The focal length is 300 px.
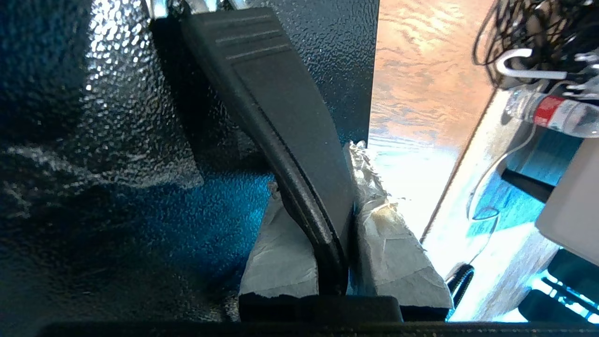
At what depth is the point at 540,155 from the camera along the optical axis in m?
0.883

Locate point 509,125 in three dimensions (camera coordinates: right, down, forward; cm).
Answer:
(49.5, -10.6, 71.3)

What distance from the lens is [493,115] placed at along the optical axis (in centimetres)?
67.8

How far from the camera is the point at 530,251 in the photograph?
1.452 meters

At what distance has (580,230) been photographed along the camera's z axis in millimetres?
656

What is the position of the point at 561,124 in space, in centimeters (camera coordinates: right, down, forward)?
(53.1, -9.3, 61.1)

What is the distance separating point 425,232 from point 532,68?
43.8cm

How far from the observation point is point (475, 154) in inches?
27.71

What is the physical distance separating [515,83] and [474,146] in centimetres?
15.3

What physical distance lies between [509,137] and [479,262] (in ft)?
1.793

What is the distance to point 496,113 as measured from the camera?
2.229 feet

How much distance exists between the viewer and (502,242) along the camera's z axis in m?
1.119

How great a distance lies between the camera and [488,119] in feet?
2.207

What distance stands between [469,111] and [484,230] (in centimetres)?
49.8

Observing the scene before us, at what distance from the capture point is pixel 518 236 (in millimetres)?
1204

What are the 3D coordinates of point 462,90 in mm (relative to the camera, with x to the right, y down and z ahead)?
(315, -156, 589)

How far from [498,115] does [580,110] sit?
13.7cm

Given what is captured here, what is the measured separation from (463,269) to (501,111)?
554 mm
